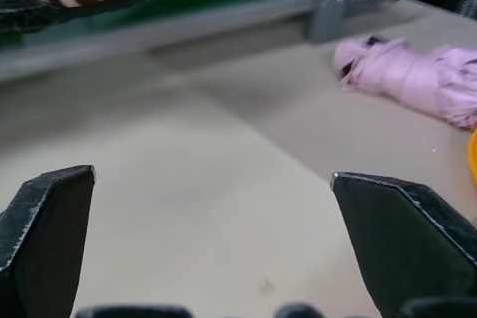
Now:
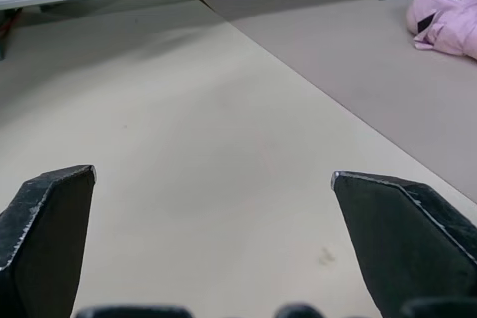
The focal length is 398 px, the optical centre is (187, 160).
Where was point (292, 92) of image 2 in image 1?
[237, 138]
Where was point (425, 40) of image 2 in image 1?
[349, 83]
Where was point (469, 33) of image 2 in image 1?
[383, 76]
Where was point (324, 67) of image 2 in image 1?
[265, 113]
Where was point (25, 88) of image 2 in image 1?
out of view
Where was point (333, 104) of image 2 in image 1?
[273, 147]
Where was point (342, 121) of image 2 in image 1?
[280, 162]
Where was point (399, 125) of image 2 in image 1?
[329, 162]
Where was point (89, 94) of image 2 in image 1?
[56, 154]
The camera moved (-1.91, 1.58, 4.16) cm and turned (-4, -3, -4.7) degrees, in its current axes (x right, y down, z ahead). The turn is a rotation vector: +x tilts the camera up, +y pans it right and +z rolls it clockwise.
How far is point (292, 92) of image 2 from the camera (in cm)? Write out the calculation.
In image 1: (237, 138)
Lens distortion: small
Corrected for the turn = (237, 138) rotated by (4, 3, 4.7) degrees = (261, 115)
Parallax in x = 261 - 292 = -31 px
Pixels from centre = 261 - 187 = 74 px
Depth = (focal length * move right - pixels from centre * move ahead) / parallax = (398 * (-1.91) - 74 * 4.16) / (-31) = (-760.18 - 307.84) / (-31) = -1068.02 / (-31) = 34.5 cm
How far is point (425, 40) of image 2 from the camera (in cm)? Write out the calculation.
In image 1: (349, 83)
Lens distortion: small
Corrected for the turn = (349, 83) rotated by (4, 3, 4.7) degrees = (384, 67)
Parallax in x = 384 - 425 = -41 px
Pixels from centre = 384 - 187 = 197 px
Depth = (focal length * move right - pixels from centre * move ahead) / parallax = (398 * (-1.91) - 197 * 4.16) / (-41) = (-760.18 - 819.52) / (-41) = -1579.7 / (-41) = 38.5 cm
